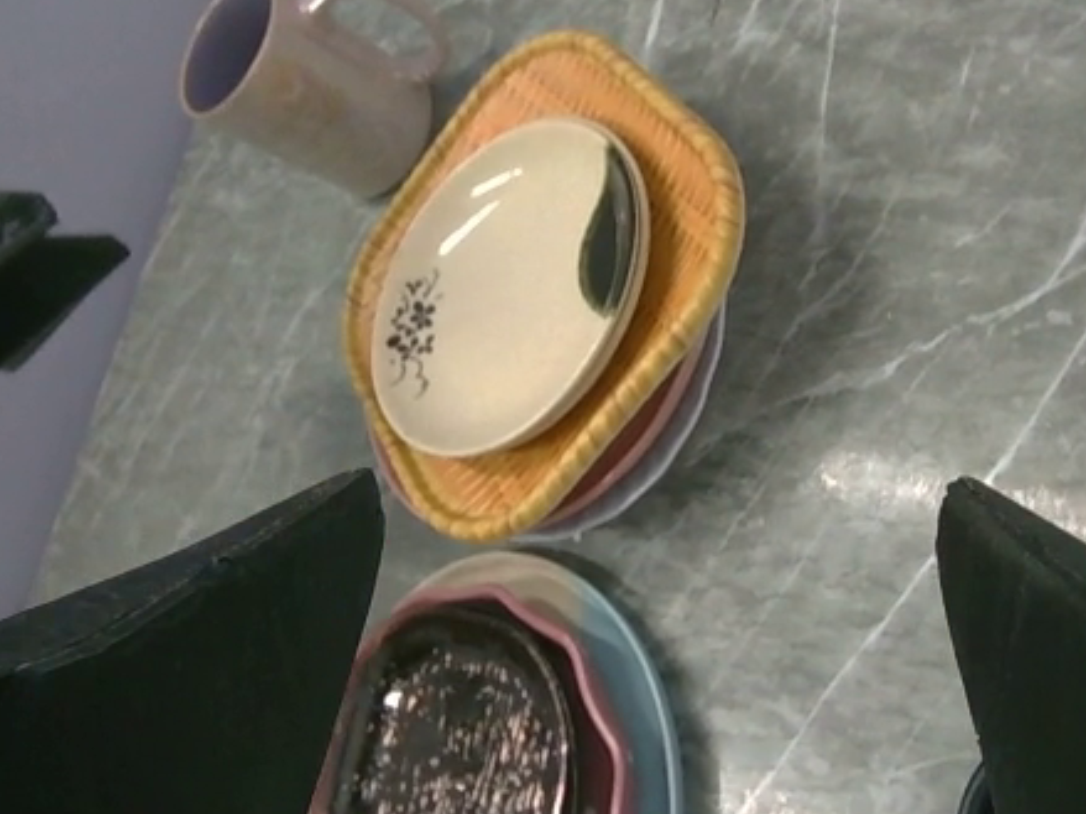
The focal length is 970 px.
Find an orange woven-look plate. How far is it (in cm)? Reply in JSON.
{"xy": [488, 498], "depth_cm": 39.6}
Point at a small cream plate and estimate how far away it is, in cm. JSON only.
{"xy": [515, 270], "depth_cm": 42.4}
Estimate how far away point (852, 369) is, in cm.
39.3
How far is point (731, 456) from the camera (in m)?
0.414
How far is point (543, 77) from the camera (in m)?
0.448
